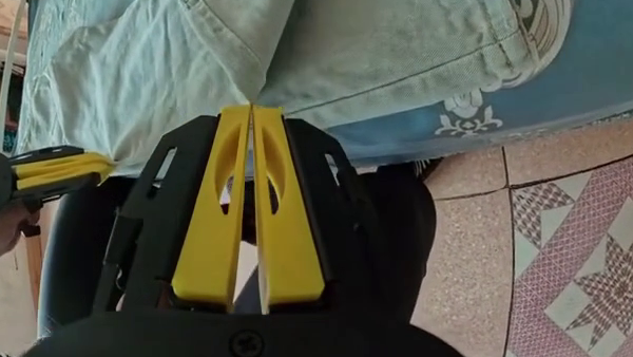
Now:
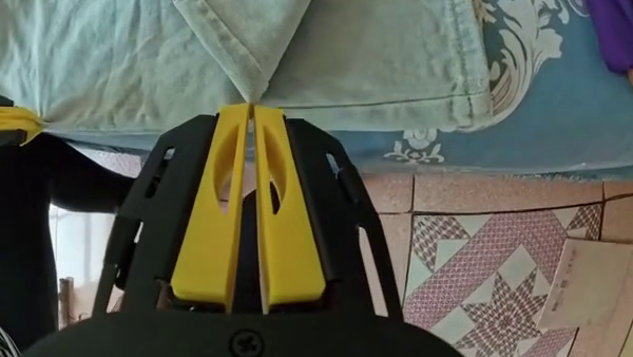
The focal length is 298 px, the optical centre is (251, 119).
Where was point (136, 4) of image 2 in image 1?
[166, 38]
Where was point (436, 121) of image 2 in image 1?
[473, 82]
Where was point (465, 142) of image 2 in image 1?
[519, 96]
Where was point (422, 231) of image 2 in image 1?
[522, 206]
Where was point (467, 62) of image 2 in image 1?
[488, 5]
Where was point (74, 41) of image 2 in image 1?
[127, 87]
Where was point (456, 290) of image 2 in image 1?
[567, 264]
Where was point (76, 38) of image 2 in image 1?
[128, 84]
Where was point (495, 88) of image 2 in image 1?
[532, 25]
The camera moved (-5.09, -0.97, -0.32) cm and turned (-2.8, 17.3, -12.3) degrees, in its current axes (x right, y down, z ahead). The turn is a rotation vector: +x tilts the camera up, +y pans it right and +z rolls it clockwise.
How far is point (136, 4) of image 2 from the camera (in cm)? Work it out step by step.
Same point in image 1: (166, 38)
Lens distortion: too large to triangulate
Estimated depth ≈ 32.0 cm
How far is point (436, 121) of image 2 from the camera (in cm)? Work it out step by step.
Same point in image 1: (473, 82)
Lens distortion: too large to triangulate
Estimated depth ≈ 21.1 cm
